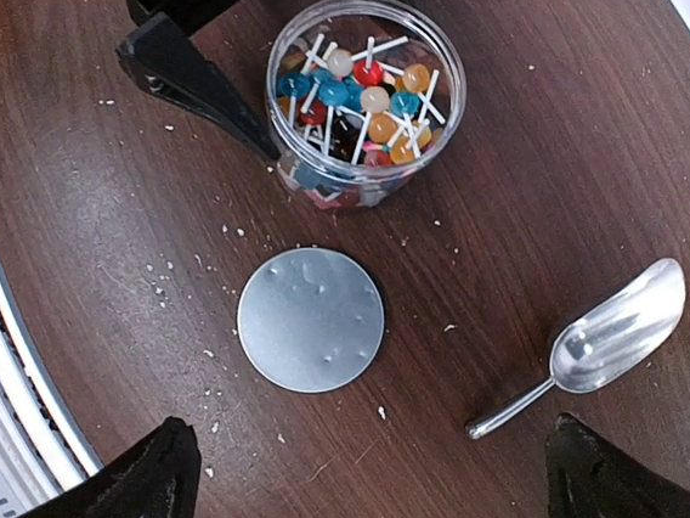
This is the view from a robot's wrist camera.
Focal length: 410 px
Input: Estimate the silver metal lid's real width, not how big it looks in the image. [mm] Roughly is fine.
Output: ~83 mm
